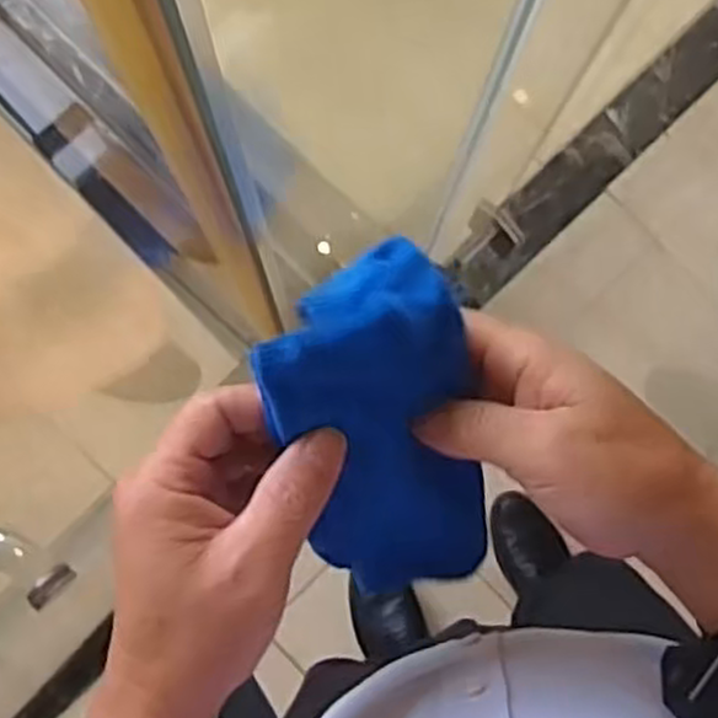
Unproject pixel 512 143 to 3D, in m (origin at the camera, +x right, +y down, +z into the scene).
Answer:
(0.248, -0.350, 1.501)

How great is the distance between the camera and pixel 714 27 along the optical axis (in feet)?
4.87

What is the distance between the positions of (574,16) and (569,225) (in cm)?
34.7

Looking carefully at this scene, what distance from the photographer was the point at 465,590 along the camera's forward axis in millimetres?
1350

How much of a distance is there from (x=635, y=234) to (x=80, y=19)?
0.89m

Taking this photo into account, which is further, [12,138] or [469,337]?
[12,138]

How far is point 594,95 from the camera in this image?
4.790ft

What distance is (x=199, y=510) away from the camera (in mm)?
350

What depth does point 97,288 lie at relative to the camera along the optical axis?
1441 millimetres

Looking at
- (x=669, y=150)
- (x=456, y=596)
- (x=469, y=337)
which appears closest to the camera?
(x=469, y=337)

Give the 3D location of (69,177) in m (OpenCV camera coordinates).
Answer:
(-0.472, -0.295, 1.521)

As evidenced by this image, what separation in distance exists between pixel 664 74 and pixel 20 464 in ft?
3.86

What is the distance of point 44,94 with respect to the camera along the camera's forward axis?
1598 millimetres

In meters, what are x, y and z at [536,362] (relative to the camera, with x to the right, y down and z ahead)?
(0.074, 0.001, 0.381)

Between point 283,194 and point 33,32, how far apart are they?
426mm

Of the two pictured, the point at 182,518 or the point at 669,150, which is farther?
the point at 669,150

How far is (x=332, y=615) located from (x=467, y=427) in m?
1.07

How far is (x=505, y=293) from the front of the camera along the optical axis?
4.649 ft

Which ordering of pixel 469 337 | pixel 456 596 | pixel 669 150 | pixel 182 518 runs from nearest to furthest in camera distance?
1. pixel 182 518
2. pixel 469 337
3. pixel 456 596
4. pixel 669 150

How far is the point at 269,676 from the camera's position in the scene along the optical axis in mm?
1373

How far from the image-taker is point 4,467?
1.39 metres

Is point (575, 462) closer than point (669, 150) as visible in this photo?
Yes

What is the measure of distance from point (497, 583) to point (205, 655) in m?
1.05
